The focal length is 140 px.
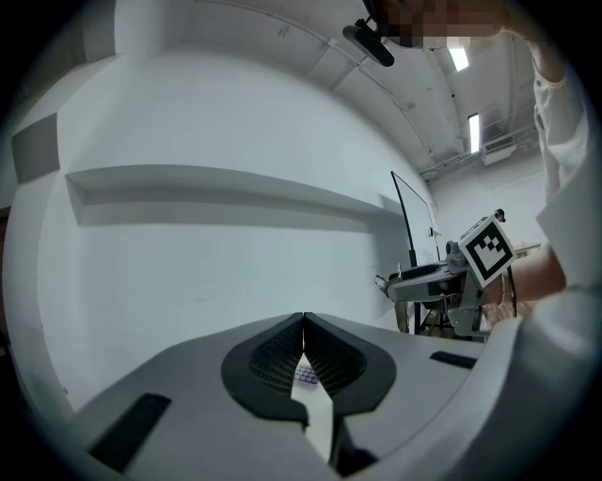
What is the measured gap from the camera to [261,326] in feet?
0.276

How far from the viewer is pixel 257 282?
55.5cm

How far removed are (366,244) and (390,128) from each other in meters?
2.378

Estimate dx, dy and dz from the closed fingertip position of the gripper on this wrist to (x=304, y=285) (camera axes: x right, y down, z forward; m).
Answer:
(0.005, 0.163, 0.556)

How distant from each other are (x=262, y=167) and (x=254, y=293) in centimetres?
49.7

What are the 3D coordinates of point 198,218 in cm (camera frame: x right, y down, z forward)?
(-40.4, -8.6, 47.8)

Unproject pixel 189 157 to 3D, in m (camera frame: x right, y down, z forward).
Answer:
(-0.368, -0.274, 0.354)

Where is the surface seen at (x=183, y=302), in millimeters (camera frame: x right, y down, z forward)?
(-419, 224, 395)

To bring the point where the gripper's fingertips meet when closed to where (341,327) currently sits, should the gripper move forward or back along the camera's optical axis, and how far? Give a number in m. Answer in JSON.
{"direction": "back", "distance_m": 0.027}

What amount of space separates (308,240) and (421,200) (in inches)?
62.18

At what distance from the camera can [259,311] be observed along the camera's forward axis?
0.533 m

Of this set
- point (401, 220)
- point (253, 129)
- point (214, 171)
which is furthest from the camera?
point (401, 220)

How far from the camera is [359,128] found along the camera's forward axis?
4.004 feet

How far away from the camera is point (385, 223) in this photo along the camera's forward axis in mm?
1250

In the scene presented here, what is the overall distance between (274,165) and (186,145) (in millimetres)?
333

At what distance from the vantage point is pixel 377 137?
1.506 m

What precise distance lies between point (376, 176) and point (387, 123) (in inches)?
68.49

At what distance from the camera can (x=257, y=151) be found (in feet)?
1.624

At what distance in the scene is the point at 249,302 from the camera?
52.2 centimetres

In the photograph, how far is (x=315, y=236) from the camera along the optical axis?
2.501 ft

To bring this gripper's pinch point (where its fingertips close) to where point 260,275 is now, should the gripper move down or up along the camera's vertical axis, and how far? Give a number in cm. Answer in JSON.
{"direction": "down", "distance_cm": 9.4}

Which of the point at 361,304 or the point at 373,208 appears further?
the point at 373,208

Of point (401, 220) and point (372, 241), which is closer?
point (372, 241)

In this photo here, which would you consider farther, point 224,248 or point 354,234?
point 354,234

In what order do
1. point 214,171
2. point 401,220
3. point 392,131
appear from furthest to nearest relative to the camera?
point 392,131
point 401,220
point 214,171

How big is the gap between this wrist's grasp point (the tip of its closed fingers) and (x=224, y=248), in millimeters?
510

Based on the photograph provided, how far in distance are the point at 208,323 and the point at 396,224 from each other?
5.829ft
